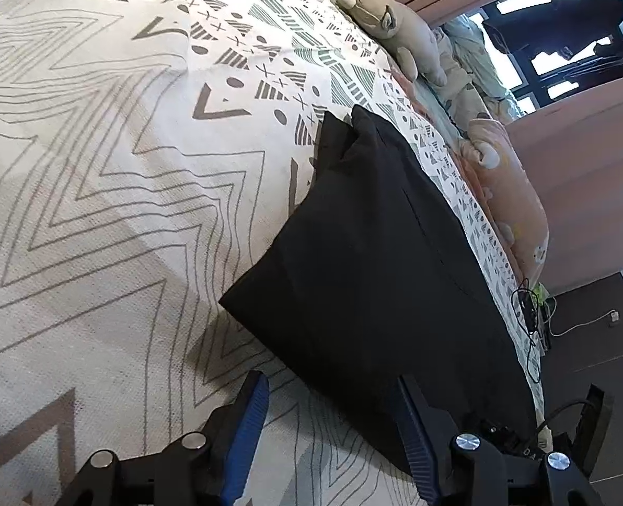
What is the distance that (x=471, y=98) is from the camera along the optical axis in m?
1.354

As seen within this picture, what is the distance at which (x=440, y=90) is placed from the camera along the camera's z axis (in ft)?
4.349

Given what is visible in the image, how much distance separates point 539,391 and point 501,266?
0.430 metres

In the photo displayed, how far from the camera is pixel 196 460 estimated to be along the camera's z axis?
0.208 ft

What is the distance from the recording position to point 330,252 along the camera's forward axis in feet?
0.543

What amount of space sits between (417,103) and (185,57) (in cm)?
81.0

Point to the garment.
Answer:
(381, 278)

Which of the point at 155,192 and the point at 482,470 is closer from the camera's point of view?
the point at 482,470

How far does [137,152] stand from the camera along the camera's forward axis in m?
0.120

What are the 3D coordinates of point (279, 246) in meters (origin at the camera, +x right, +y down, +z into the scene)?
(-0.014, -0.003, 0.145)

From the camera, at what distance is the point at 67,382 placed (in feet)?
0.232

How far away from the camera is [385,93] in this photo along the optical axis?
1.903ft

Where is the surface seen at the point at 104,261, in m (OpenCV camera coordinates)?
(-0.072, 0.000, 0.096)

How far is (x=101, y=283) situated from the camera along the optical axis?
0.303 ft

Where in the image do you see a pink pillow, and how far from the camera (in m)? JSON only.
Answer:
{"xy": [512, 194], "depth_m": 0.992}

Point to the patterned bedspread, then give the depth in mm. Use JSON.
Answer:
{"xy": [68, 179], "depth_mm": 92}

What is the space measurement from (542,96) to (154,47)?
2739mm

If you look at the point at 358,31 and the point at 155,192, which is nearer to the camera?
the point at 155,192

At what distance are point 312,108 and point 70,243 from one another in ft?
0.859

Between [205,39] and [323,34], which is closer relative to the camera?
[205,39]
